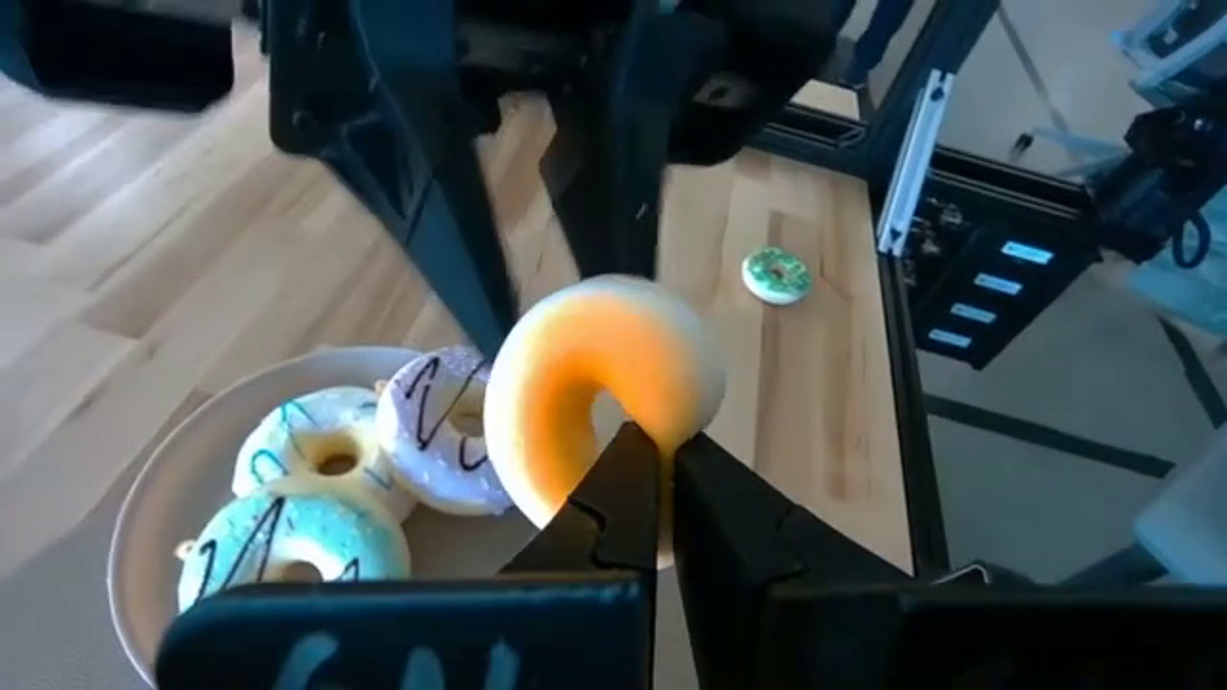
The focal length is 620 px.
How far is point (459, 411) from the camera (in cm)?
29.3
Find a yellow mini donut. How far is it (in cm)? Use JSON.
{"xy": [610, 336], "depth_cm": 10.4}
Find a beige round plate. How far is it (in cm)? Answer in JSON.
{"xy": [181, 489], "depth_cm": 29.6}
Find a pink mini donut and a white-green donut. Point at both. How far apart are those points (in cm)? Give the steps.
Pink mini donut: pixel (432, 395), depth ≈ 28.8 cm
White-green donut: pixel (773, 269), depth ≈ 46.7 cm
Difference across the image ≈ 21.9 cm
Depth difference = 46.7 − 28.8 = 17.9 cm
Distance = √(difference across the image² + depth difference²) = √(21.9² + 17.9²) = 28.3 cm
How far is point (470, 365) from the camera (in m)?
0.306
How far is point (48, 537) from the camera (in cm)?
27.6
